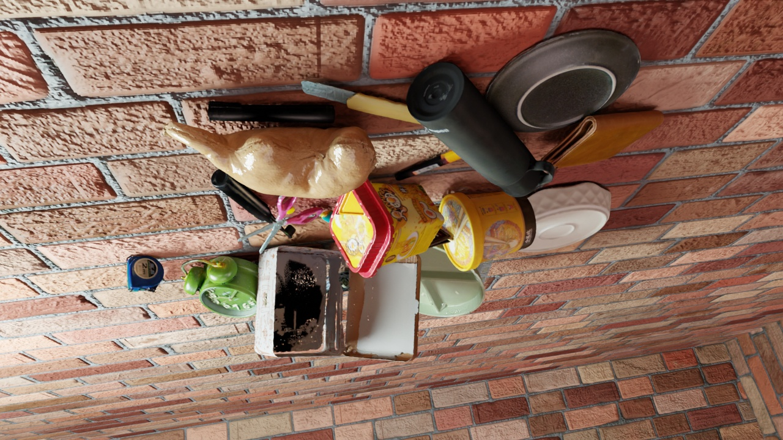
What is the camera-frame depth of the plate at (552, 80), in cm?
64.7
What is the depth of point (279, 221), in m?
0.789
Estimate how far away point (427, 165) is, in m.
0.744
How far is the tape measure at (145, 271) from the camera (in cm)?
87.1
